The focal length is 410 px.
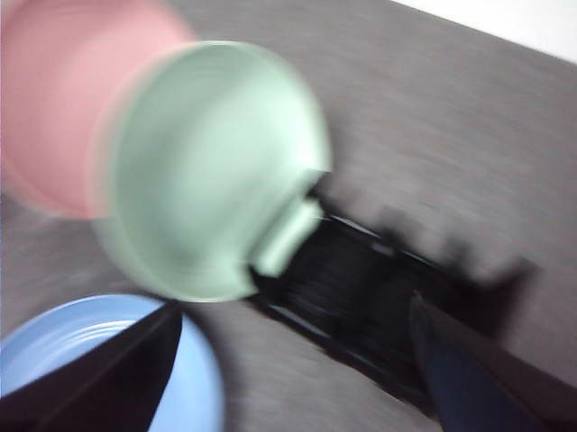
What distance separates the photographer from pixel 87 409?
77 millimetres

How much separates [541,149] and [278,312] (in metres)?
0.326

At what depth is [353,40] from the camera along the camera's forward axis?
0.523 m

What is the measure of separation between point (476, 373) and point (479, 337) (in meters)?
0.013

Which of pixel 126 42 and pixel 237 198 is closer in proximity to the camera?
pixel 237 198

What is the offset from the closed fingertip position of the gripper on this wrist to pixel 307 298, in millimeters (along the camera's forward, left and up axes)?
(228, -10, -43)

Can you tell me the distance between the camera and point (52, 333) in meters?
0.344

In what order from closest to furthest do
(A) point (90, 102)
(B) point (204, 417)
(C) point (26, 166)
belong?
(B) point (204, 417) < (C) point (26, 166) < (A) point (90, 102)

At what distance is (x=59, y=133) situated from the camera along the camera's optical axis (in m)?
0.357

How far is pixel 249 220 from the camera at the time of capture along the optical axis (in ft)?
1.141

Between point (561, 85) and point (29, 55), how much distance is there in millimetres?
552

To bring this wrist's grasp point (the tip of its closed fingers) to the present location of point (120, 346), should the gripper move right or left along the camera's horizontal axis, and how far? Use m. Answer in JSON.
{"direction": "left", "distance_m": 0.040}

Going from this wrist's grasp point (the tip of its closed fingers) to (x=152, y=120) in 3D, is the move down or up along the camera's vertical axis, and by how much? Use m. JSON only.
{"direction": "up", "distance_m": 0.097}

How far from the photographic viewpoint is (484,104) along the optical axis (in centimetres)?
46.4

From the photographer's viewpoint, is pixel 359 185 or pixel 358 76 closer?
pixel 359 185

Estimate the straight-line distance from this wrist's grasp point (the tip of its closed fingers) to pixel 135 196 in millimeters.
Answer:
209

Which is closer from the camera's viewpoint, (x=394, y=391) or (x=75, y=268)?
(x=394, y=391)

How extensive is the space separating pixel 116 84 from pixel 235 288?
0.730 feet

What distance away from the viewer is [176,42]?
0.378 m

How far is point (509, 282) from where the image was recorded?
0.289 m

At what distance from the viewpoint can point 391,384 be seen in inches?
12.24

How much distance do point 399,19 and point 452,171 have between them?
24.8 cm

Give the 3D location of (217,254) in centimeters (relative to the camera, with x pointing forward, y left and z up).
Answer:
(33.1, 6.4, -3.2)

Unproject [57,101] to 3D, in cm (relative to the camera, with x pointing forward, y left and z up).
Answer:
(35.8, 20.9, 10.0)

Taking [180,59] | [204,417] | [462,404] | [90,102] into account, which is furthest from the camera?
[90,102]

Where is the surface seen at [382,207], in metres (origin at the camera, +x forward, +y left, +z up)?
(0.402, -0.086, 0.007)

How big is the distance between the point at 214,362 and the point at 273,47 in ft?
1.254
